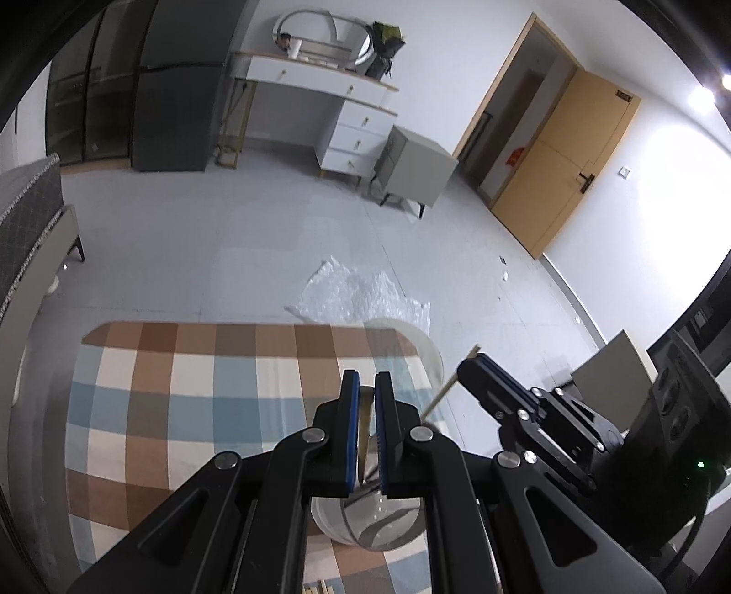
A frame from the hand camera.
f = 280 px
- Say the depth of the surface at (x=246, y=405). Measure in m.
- Approx. 0.33 m.
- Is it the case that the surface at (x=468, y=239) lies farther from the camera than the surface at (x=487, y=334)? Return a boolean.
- True
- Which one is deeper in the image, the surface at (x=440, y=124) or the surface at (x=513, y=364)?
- The surface at (x=440, y=124).
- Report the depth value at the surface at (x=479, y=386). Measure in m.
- Approx. 0.15 m.
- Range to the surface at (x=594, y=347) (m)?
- Approx. 1.70 m.
